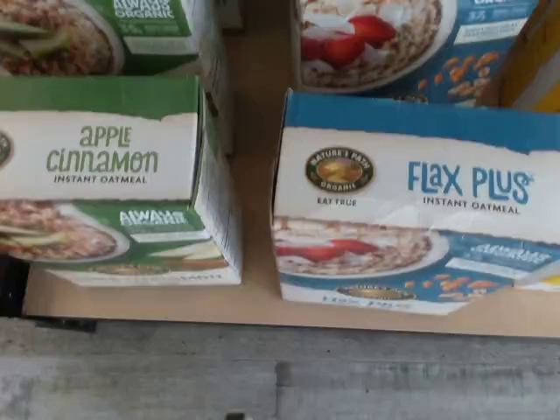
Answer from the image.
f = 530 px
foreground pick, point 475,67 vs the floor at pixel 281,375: Point 475,67.
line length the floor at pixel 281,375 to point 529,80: 32 cm.
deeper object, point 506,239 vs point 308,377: Point 308,377.
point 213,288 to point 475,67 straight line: 25 cm.
